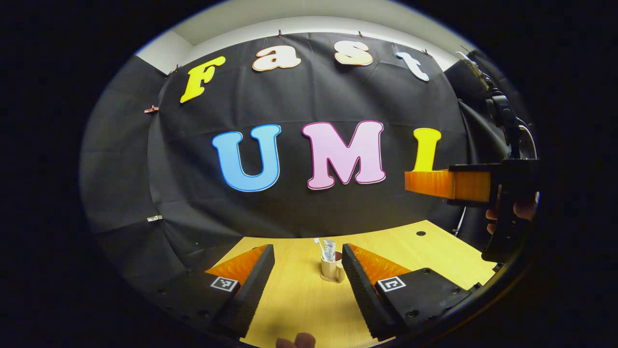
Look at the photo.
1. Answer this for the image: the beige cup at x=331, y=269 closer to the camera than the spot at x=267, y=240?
Yes
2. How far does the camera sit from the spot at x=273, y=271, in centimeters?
I'd estimate 49.5 cm.
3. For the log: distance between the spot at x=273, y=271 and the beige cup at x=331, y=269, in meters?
Somewhere around 0.239 m.
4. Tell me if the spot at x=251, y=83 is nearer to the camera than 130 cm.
Yes
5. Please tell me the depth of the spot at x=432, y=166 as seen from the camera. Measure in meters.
About 0.616 m from the camera.
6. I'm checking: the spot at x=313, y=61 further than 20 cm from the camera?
Yes
